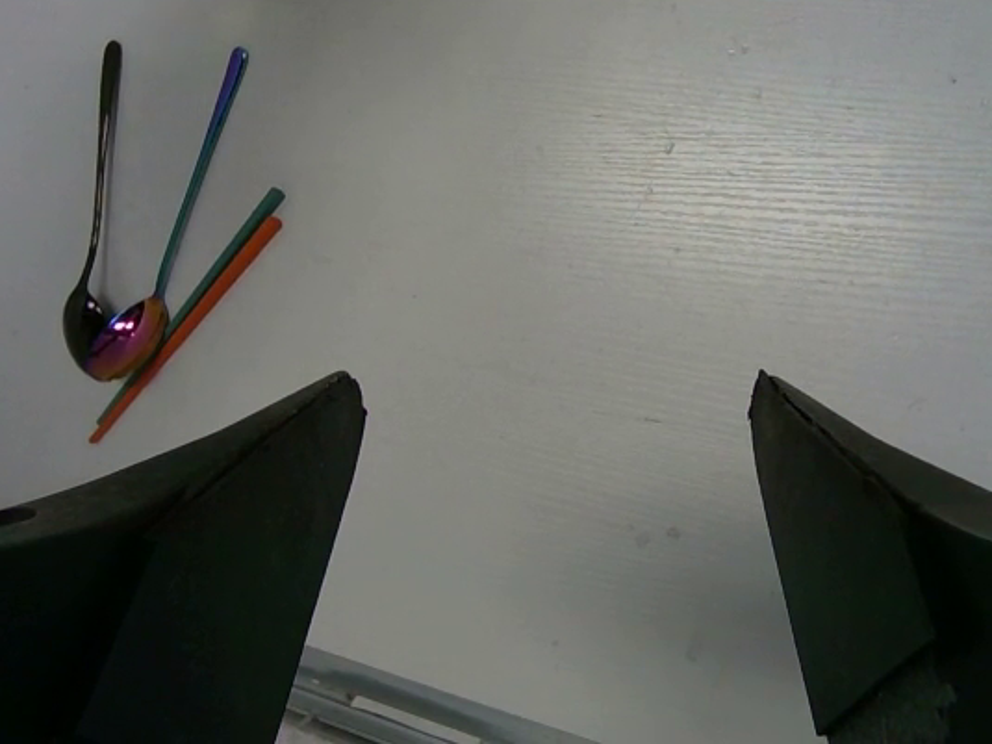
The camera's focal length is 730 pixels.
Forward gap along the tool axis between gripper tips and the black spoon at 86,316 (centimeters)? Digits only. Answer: 18.9
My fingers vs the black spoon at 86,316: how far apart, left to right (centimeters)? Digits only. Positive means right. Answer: -29.9
